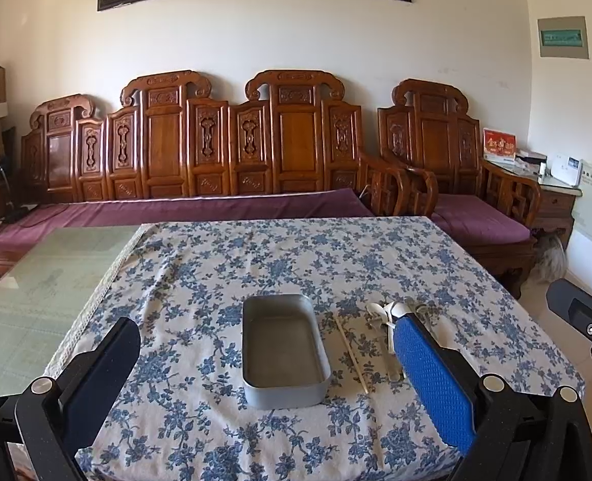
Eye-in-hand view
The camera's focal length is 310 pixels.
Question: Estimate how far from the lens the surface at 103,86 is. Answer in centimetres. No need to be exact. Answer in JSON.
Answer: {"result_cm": 140}

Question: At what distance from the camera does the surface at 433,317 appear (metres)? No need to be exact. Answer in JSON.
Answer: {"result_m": 0.59}

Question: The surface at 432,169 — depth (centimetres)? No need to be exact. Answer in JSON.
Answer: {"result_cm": 167}

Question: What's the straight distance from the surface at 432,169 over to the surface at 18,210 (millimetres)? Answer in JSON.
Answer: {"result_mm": 2457}

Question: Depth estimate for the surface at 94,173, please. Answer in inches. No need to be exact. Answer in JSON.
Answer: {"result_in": 59}

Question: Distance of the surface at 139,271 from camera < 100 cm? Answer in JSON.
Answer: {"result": true}

